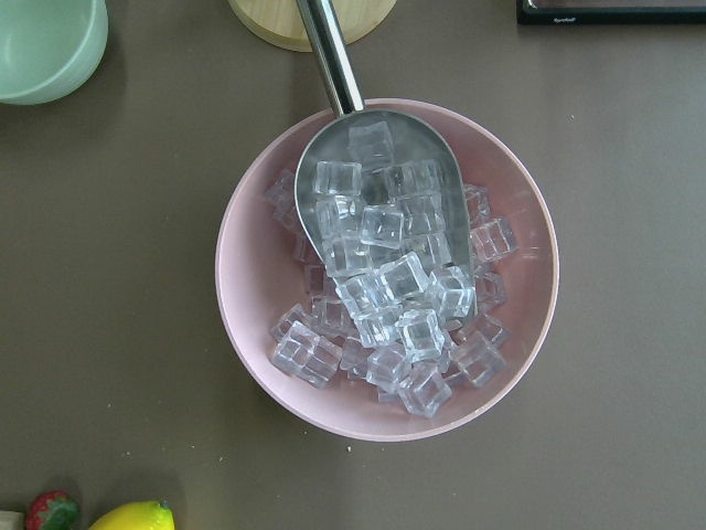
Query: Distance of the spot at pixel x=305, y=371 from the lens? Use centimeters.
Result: 32.6 cm
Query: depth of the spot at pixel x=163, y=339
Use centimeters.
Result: 39.9 cm
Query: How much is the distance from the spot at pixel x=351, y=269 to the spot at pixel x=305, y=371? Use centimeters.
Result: 7.4 cm
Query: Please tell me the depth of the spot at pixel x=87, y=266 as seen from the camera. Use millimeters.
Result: 407 mm
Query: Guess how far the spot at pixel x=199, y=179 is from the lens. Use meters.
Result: 0.408 m
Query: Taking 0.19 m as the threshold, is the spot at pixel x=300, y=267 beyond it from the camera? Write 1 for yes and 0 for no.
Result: 1
